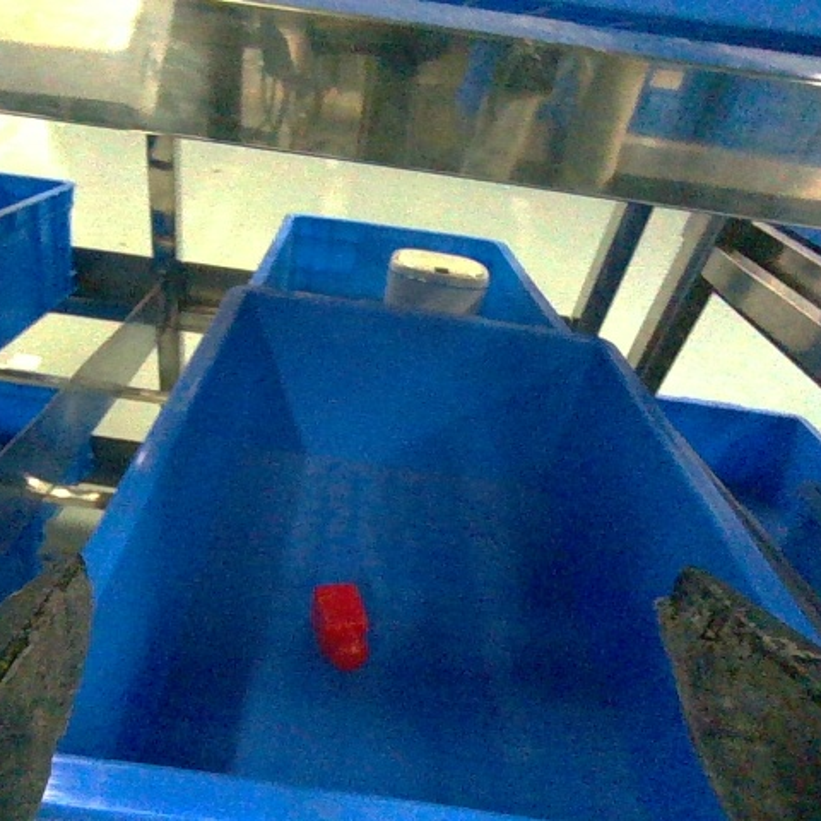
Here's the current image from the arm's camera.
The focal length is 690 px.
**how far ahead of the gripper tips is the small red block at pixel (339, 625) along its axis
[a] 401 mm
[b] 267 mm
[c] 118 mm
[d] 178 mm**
b

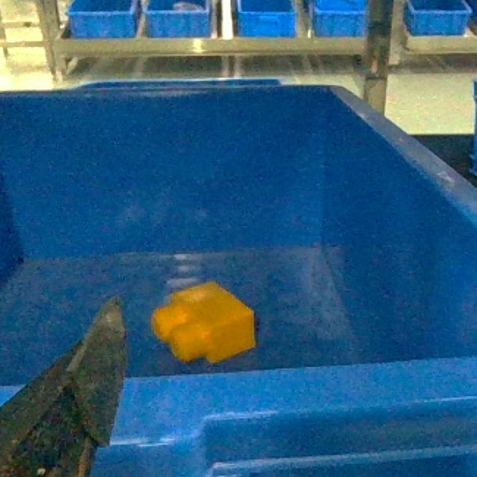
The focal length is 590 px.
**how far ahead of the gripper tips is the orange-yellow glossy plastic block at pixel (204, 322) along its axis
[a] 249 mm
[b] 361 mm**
a

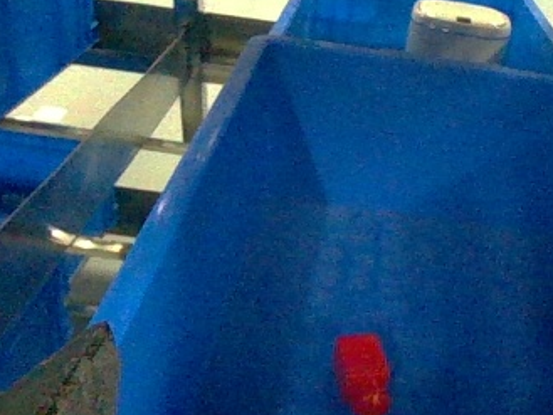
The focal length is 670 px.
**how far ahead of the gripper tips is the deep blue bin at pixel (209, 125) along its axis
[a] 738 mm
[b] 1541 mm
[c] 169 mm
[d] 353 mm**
d

